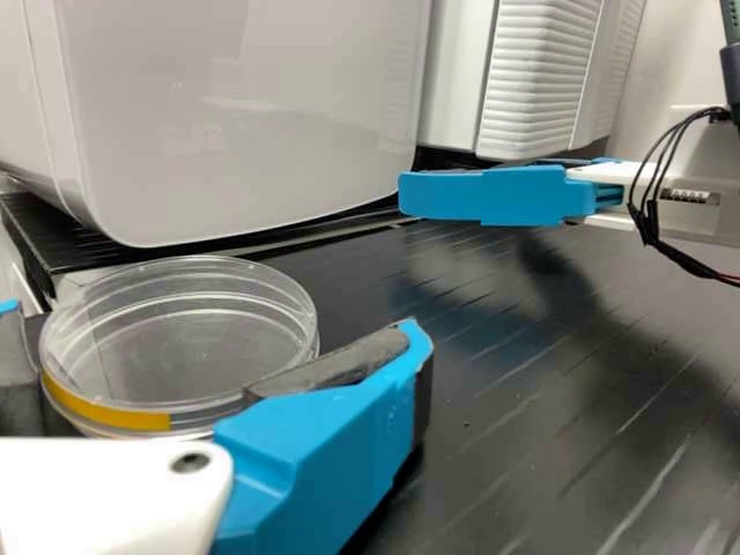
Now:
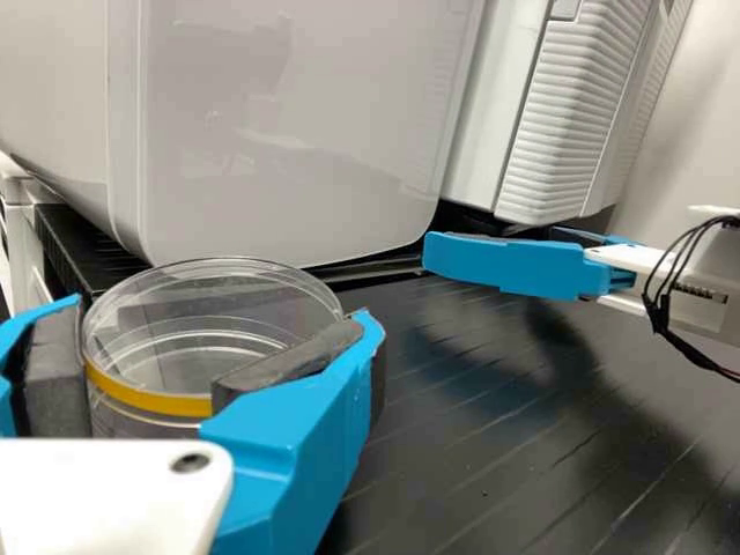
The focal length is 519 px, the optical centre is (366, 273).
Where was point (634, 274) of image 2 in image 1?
[621, 189]
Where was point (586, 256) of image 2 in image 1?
[568, 175]
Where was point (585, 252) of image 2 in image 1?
[567, 172]
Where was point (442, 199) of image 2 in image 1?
[419, 145]
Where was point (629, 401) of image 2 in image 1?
[625, 321]
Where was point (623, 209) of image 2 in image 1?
[618, 139]
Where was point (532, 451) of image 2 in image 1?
[519, 378]
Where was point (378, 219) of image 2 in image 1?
[352, 170]
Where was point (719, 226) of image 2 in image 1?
[705, 121]
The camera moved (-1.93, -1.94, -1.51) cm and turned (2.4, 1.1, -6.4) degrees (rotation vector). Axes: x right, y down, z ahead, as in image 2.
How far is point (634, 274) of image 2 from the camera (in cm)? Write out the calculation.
Match in image 1: (621, 189)
Lens distortion: small
With the camera's turn undone = (621, 189) rotated by (-2.4, -1.1, 6.4) degrees = (614, 240)
Parallax in y = 240 - 274 = -34 px
Pixels from centre = 240 - 273 = -33 px
Depth = (focal length * move down - pixels from centre * move ahead) / parallax = (519 * (-1.94) - (-33) * (-1.51)) / (-34) = (-1006.86 - 49.83) / (-34) = -1056.69 / (-34) = 31.1 cm
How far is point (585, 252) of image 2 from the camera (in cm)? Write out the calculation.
Match in image 1: (567, 172)
Lens distortion: small
With the camera's turn undone = (567, 172) rotated by (-2.4, -1.1, 6.4) degrees = (563, 217)
Parallax in y = 217 - 252 = -35 px
Pixels from centre = 217 - 273 = -56 px
Depth = (focal length * move down - pixels from centre * move ahead) / parallax = (519 * (-1.94) - (-56) * (-1.51)) / (-35) = (-1006.86 - 84.56) / (-35) = -1091.42 / (-35) = 31.2 cm
